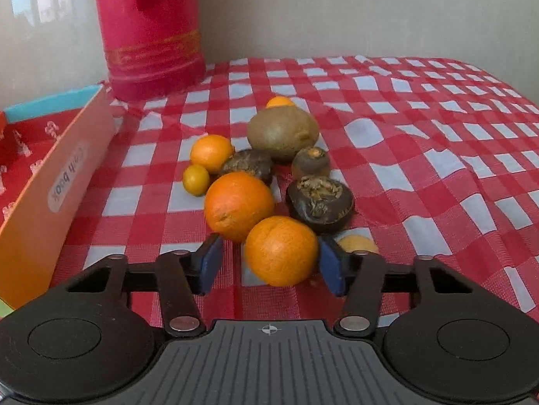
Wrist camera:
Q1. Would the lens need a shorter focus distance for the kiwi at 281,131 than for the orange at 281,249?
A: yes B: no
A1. B

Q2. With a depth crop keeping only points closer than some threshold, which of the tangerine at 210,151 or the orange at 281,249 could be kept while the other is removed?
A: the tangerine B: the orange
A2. B

